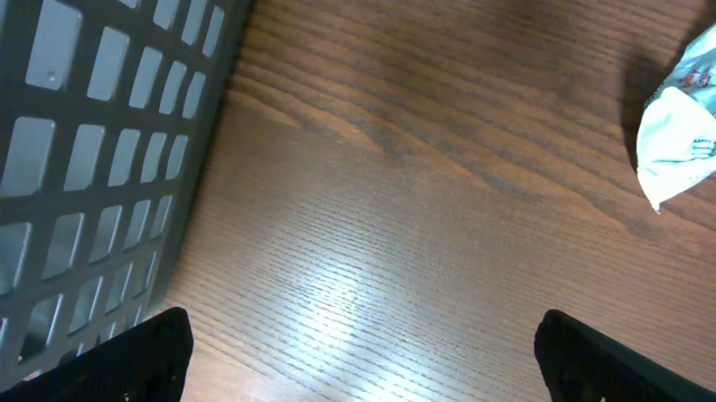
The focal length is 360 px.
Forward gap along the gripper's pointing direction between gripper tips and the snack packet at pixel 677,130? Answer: 12.0 cm
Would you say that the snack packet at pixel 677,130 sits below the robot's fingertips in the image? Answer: no
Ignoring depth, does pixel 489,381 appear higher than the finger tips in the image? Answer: no
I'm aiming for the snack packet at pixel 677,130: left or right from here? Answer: right
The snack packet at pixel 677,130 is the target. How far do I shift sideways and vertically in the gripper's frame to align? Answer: 17.1 cm right, then 2.2 cm up
